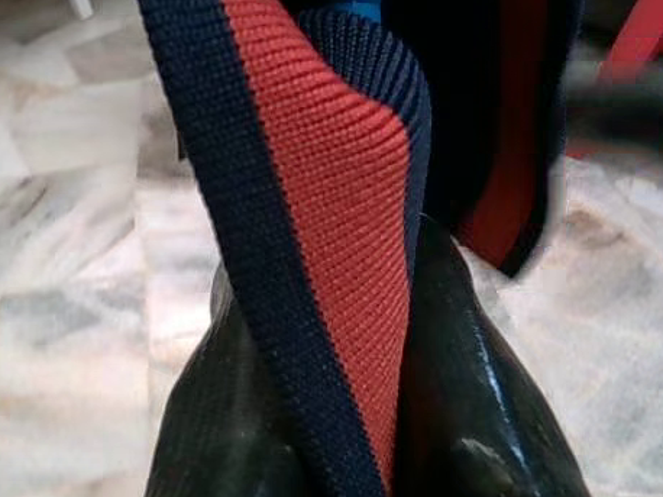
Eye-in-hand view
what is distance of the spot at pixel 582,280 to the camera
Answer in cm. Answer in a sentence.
The spot at pixel 582,280 is at a depth of 105.8 centimeters.
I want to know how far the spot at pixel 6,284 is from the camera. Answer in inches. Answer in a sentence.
The spot at pixel 6,284 appears at a camera distance of 41.0 inches.
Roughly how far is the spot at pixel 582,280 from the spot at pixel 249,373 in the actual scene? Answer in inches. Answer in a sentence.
A string stretched from the spot at pixel 582,280 to the spot at pixel 249,373 would measure 43.1 inches.
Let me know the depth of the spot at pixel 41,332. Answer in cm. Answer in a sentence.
The spot at pixel 41,332 has a depth from the camera of 98.0 centimeters.
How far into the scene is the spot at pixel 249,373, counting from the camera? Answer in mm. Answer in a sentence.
The spot at pixel 249,373 lies at roughly 59 millimeters from the camera.
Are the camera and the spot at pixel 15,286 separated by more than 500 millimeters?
Yes
